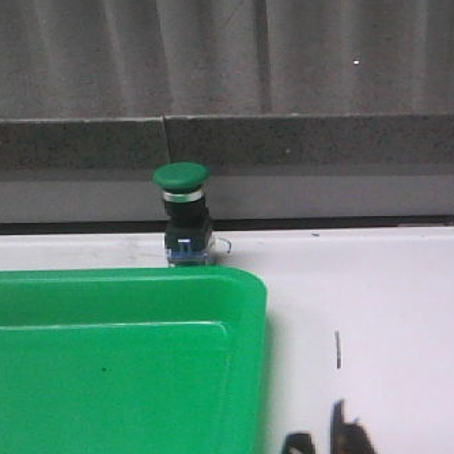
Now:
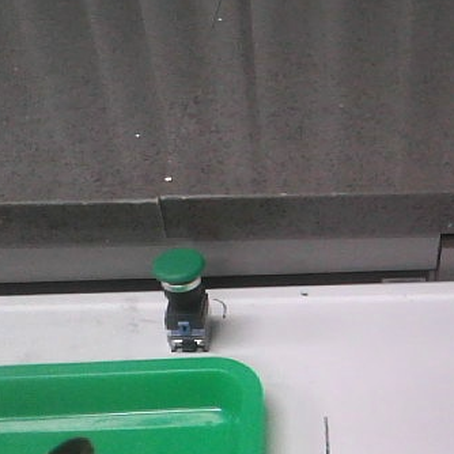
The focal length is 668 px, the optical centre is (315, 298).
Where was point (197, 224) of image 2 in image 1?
[203, 150]
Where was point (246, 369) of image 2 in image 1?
[250, 275]
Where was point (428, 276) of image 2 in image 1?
[448, 222]
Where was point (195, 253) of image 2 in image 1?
[198, 166]
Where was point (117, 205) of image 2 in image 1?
[120, 125]
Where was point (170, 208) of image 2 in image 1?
[175, 129]
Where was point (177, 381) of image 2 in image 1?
[174, 288]
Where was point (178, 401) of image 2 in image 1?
[174, 313]
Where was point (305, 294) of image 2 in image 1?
[316, 235]
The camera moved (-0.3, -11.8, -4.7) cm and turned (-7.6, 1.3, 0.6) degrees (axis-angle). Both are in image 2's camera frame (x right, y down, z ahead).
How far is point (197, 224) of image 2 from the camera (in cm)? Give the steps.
Match in image 1: (203, 150)
Lens distortion: small
Without the rotation = (203, 150) rotated by (7.6, -1.3, -0.6) degrees = (180, 54)
Shift in y = 54 - 224 = -170 px
Pixels from centre = 54 - 298 = -244 px
Depth = (focal length * move down - pixels from centre * move ahead) / shift = (668 * (-11.8) - (-244) * (-4.7)) / (-170) = (-7882.4 - 1146.8) / (-170) = -9029.2 / (-170) = 53.1 cm
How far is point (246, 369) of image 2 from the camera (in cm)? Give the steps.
Match in image 1: (250, 275)
Lens distortion: small
Without the rotation = (250, 275) rotated by (7.6, -1.3, -0.6) degrees = (233, 186)
Shift in y = 186 - 369 = -183 px
Pixels from centre = 186 - 298 = -112 px
Depth = (focal length * move down - pixels from centre * move ahead) / shift = (668 * (-11.8) - (-112) * (-4.7)) / (-183) = (-7882.4 - 526.4) / (-183) = -8408.8 / (-183) = 45.9 cm
